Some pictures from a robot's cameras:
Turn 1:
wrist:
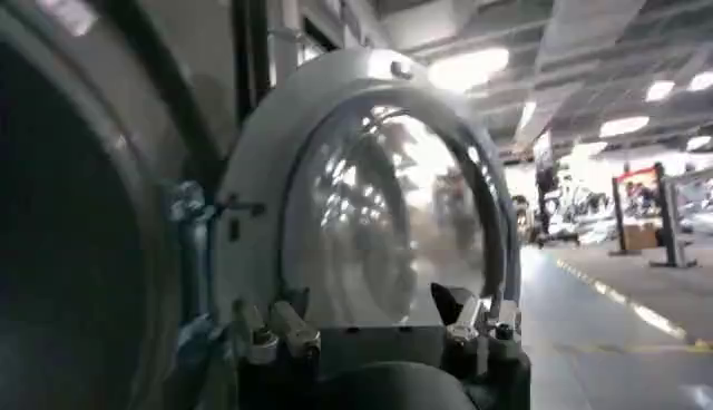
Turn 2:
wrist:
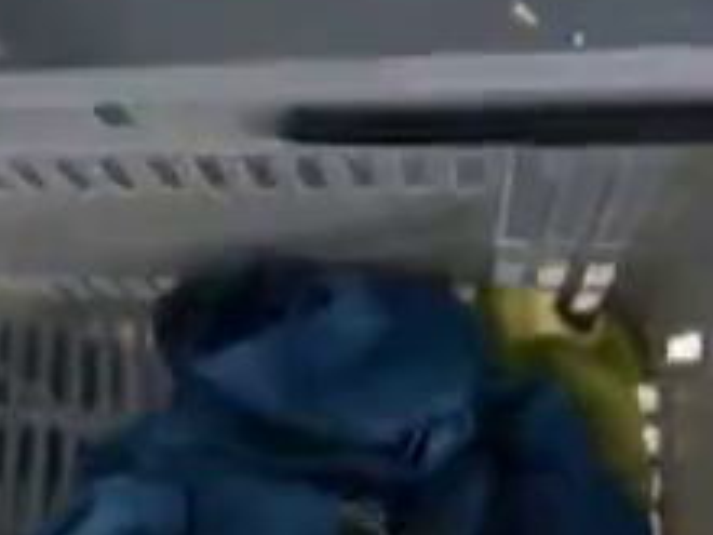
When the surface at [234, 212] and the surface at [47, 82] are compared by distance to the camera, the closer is the surface at [47, 82].
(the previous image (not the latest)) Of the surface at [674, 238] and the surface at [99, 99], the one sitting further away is the surface at [674, 238].
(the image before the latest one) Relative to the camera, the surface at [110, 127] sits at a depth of 11.8 in.
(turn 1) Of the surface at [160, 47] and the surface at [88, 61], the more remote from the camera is the surface at [160, 47].
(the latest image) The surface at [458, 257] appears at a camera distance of 20.0 in.
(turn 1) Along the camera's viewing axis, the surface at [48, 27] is 10.3 in out.
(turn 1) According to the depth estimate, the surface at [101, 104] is 11.5 in from the camera.
